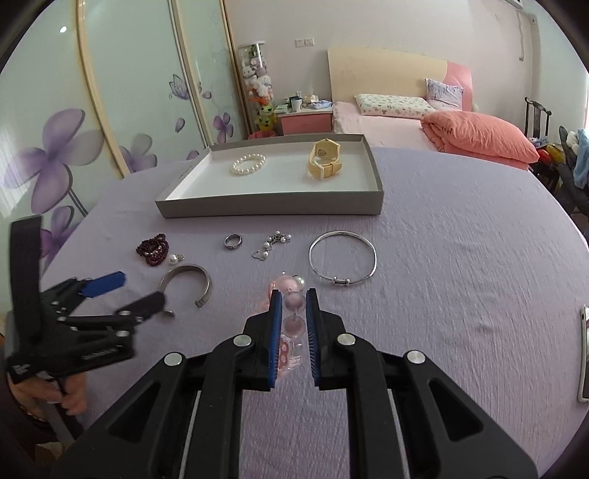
Prompt: Which is more close to camera, pixel (349,228) or pixel (320,63)?
Response: Pixel (349,228).

Prompt: Which is more close to camera, pixel (462,147) or pixel (356,63)?
Response: Pixel (462,147).

Prompt: Which is more close to camera, pixel (394,313) or pixel (317,395)?
Response: Pixel (317,395).

